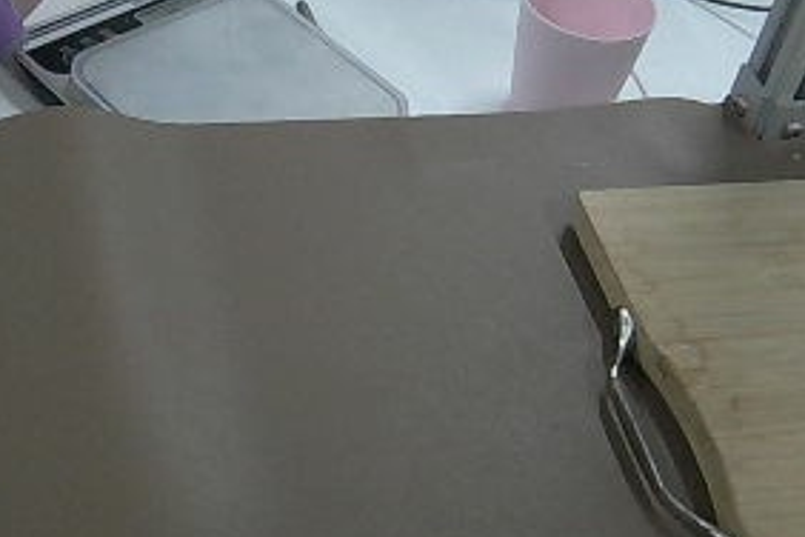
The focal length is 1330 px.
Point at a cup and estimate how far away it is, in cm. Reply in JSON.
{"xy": [586, 12], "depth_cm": 76.4}
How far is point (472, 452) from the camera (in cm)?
47.6
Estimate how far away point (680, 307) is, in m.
0.516
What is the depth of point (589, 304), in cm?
53.7
